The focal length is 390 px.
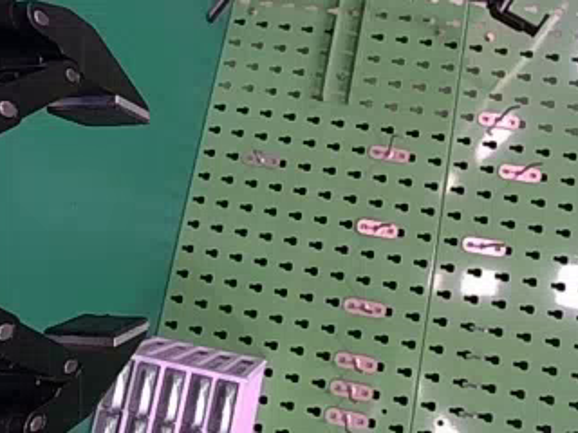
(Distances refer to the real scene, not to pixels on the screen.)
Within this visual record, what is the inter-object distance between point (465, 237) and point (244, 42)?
0.606m

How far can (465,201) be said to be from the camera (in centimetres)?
71.8

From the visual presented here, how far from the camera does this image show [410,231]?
2.377ft

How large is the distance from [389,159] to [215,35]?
43.6cm

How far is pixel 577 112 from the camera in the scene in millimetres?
712

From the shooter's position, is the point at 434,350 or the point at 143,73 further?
the point at 434,350

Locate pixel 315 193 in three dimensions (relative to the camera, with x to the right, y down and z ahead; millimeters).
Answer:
(53, -44, 764)

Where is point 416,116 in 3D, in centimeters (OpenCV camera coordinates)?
(25.4, -19.9, 75.8)

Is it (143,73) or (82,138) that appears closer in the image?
(82,138)

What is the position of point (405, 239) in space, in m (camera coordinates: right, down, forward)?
(0.221, 0.043, 0.724)

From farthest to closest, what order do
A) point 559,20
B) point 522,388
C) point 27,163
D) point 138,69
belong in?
point 559,20 → point 522,388 → point 138,69 → point 27,163

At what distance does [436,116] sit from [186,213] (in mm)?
533

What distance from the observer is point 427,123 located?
29.63 inches

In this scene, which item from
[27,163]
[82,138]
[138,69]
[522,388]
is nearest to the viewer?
[27,163]

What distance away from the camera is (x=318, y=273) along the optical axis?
2.423 ft

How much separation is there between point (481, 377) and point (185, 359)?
0.513 metres

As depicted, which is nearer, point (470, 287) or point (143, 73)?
point (143, 73)

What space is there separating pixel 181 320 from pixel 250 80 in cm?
50.6

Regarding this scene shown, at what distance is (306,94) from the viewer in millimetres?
801

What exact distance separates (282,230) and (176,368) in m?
0.306

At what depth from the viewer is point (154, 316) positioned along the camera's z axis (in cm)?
74.5

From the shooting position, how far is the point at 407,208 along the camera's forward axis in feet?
2.461

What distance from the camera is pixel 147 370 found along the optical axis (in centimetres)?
60.2
